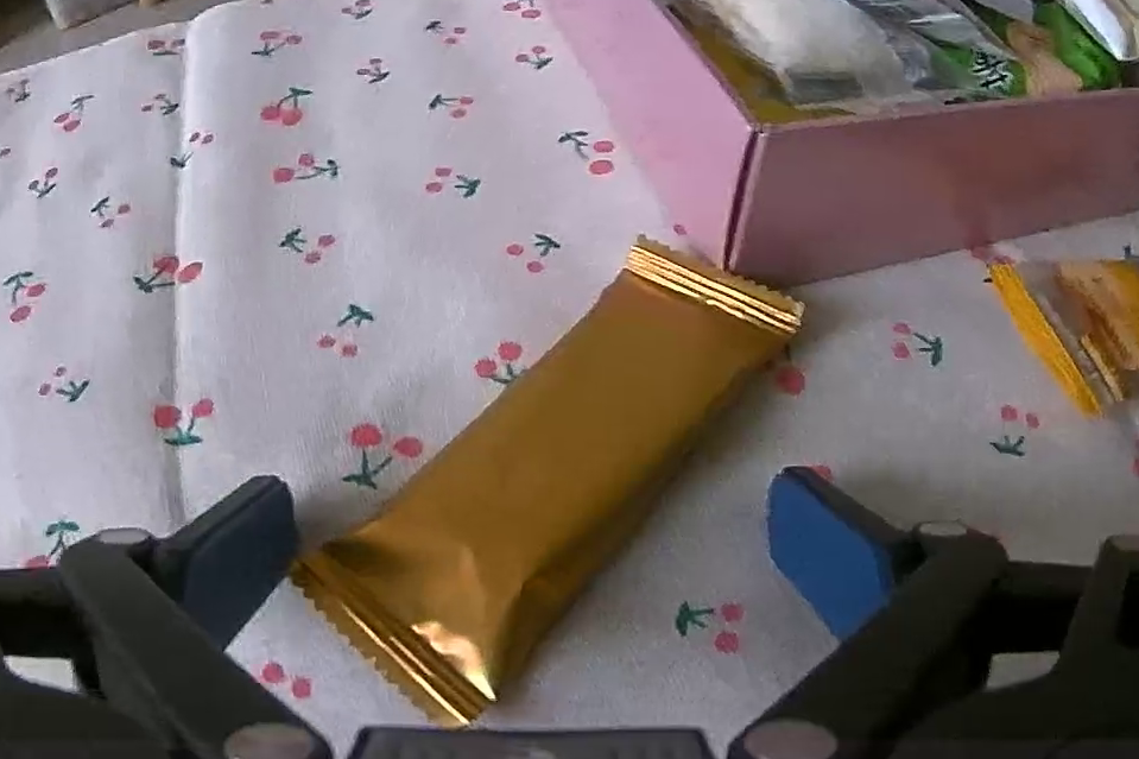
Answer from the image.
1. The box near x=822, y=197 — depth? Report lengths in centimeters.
17 centimeters
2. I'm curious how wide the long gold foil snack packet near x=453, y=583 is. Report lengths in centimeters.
3 centimeters
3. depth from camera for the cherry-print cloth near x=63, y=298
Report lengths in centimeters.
19 centimeters
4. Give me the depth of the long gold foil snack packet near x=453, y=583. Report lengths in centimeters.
14 centimeters
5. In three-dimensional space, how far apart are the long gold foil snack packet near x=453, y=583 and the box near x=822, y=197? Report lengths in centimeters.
10 centimeters
